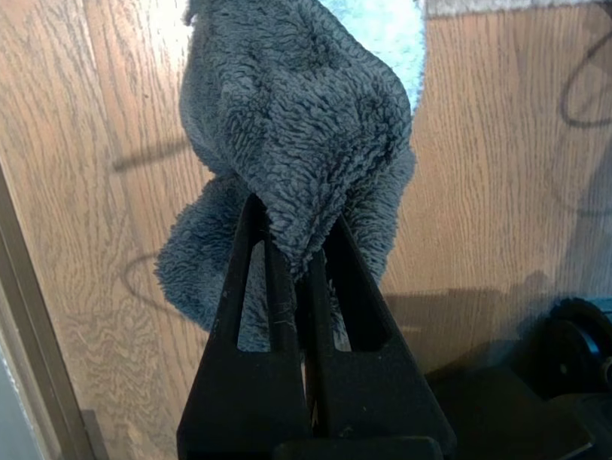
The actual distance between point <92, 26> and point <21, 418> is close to 0.411 meters.
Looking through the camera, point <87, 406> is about 0.604 meters away.
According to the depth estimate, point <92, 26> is 0.425 meters from the camera.
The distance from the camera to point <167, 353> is 0.580 meters.
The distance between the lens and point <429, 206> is 0.532 meters.
